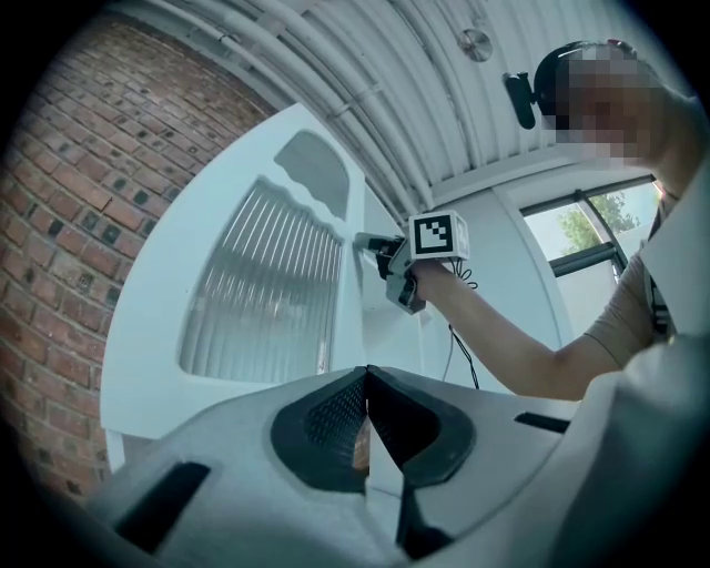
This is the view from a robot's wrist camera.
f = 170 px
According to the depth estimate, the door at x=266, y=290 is 17.3 cm from the camera.
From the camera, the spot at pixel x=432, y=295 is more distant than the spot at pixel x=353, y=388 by 16.4 cm.
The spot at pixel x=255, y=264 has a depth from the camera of 16.7 cm.
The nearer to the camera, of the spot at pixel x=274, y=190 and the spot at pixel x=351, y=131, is the spot at pixel x=274, y=190.
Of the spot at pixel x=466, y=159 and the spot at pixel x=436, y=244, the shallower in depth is the spot at pixel x=436, y=244.
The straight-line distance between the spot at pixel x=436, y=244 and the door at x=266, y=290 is 22.0 cm.
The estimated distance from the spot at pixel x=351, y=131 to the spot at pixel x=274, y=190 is 97.4 cm.
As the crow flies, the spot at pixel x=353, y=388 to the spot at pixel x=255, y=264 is 15.9 cm.
